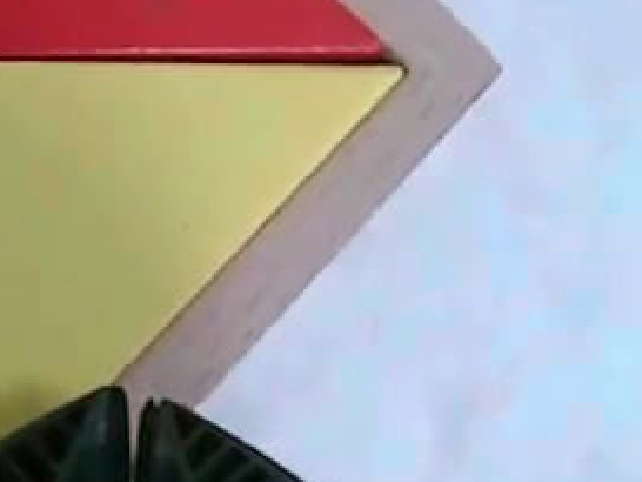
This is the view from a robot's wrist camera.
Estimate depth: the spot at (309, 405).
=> 146 mm.
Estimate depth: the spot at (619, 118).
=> 163 mm.
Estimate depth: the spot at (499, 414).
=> 153 mm.
